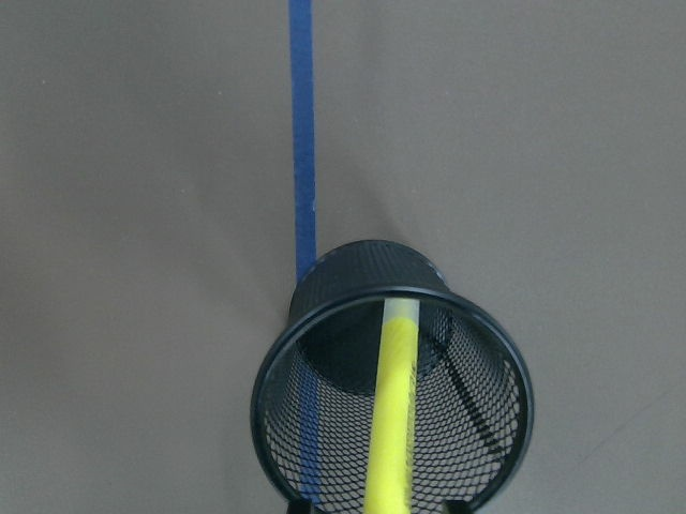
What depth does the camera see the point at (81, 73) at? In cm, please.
Roughly 22.3 centimeters.

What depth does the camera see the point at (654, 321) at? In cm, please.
Roughly 25.2 centimeters.

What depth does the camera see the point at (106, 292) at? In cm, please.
Roughly 24.5 centimeters.

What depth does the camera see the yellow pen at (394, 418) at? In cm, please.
Roughly 17.1 centimeters.

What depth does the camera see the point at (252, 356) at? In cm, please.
Roughly 25.4 centimeters.

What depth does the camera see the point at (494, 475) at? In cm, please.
Roughly 16.5 centimeters.

